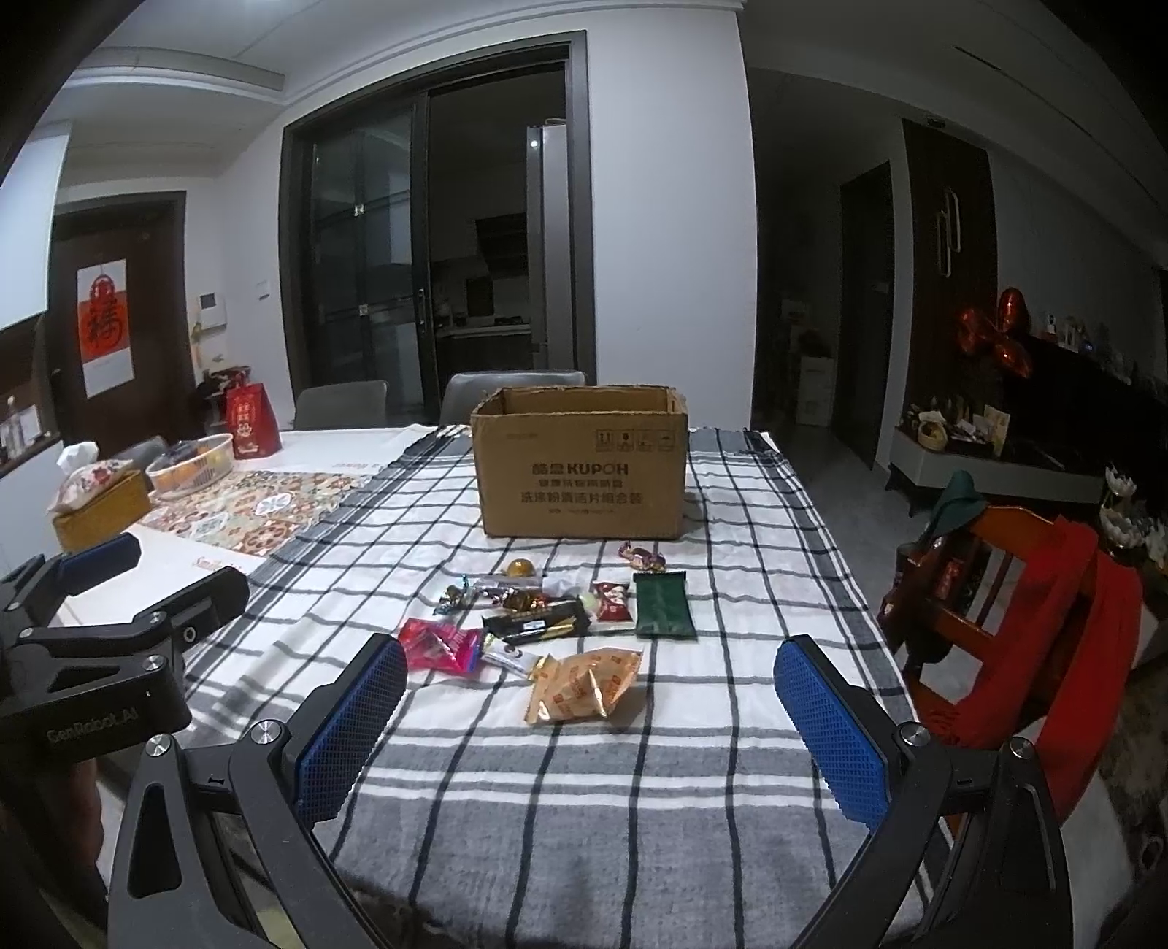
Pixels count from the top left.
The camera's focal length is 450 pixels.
> Is a small cleared corner of the counter enough for the green packet near (663,607) if it's enough for the cardboard box near (585,459)?
(A) no
(B) yes
(B) yes
> If each had a box made to fit it snugly and you swapped their boxes, which would not fit in its new box, the cardboard box near (585,459) or the green packet near (663,607)?
(A) the cardboard box
(B) the green packet
(A) the cardboard box
